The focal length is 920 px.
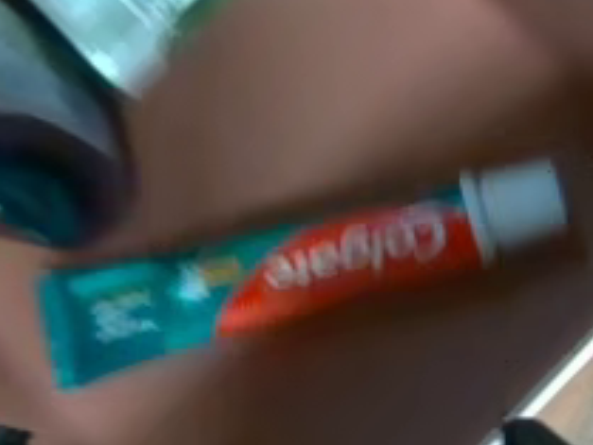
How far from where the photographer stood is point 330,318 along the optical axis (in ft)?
0.829

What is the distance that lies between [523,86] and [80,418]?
15.4cm

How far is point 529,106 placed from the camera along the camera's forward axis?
0.247 m

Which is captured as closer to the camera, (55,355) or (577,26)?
(577,26)

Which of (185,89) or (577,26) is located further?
(185,89)

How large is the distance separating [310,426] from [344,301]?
0.035 meters

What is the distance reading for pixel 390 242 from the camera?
234 millimetres

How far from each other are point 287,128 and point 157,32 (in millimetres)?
46

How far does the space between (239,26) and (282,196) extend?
52mm

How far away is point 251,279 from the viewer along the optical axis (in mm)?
241

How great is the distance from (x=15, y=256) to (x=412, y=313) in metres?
0.118

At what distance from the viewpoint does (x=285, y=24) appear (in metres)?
0.262

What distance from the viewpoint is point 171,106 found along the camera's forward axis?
10.50 inches

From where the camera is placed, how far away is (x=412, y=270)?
0.235 metres

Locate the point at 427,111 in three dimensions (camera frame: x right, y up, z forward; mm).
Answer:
(35, 30, 252)

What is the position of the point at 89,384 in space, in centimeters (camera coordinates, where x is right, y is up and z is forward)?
(-5.9, -4.6, 26.4)

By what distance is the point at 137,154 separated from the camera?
267 millimetres

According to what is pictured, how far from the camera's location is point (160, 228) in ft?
0.867

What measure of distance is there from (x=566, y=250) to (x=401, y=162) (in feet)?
0.157

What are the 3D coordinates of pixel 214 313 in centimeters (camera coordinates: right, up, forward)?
(-2.2, -2.3, 24.4)
